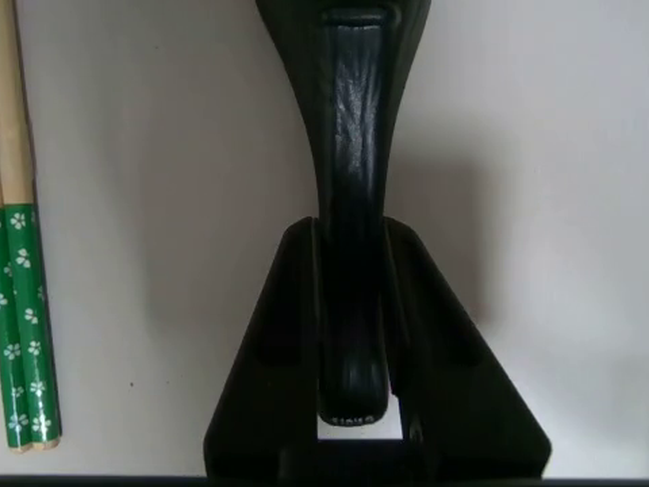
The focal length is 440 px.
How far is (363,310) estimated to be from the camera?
115mm

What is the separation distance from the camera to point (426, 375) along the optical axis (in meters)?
0.081

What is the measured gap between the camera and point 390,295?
0.106 meters

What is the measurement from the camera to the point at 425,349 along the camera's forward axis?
3.49 inches

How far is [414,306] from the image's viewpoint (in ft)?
0.319
